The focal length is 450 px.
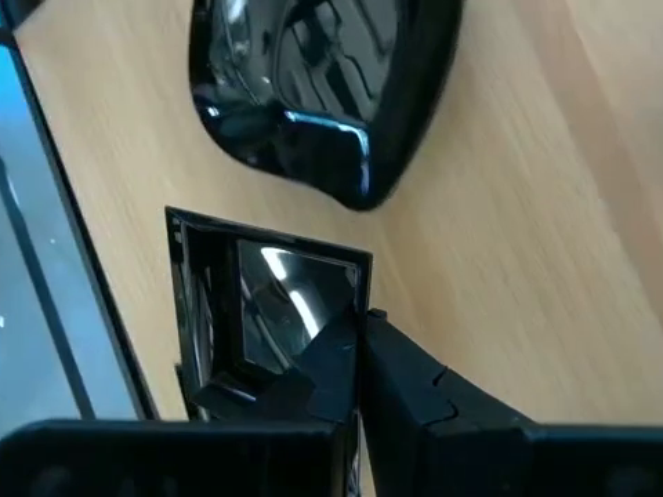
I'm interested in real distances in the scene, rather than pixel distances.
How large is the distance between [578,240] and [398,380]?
0.122m

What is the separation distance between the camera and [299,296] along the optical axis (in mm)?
121

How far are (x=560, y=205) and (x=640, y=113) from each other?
50 mm

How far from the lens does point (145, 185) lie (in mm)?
229

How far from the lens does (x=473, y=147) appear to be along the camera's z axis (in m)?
0.169

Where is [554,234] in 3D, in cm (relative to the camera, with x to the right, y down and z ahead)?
(8.0, -0.5, 16.3)

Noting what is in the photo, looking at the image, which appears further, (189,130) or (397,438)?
(189,130)

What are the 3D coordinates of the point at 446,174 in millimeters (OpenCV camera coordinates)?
(44, -28, 173)

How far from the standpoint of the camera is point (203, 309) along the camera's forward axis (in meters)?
0.124

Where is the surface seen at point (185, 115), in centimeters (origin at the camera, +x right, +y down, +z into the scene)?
(-7.2, -6.6, 21.9)

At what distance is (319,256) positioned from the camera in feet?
0.371

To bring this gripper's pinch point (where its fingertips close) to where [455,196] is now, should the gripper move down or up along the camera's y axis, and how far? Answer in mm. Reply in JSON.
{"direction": "up", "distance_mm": 40}

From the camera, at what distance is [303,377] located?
0.069m

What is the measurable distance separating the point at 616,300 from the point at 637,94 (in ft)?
0.258

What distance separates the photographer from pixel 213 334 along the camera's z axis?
0.417 ft

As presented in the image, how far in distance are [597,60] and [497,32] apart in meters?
0.044

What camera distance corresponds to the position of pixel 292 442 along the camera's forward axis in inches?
1.31

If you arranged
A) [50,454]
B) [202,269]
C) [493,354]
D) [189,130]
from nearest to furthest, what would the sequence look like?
[50,454] < [202,269] < [493,354] < [189,130]

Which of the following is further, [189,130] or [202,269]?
[189,130]

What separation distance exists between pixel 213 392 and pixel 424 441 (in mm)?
86

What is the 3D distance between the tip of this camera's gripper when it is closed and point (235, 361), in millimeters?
44

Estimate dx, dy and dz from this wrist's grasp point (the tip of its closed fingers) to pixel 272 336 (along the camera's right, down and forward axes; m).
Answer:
(-0.023, 0.005, 0.019)

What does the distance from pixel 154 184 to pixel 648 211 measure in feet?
0.721

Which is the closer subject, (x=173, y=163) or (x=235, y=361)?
(x=235, y=361)

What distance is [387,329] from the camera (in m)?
0.092

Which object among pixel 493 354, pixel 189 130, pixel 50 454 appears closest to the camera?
pixel 50 454

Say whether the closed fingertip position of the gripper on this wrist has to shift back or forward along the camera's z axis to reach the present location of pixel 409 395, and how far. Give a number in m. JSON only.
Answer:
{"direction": "back", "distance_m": 0.045}
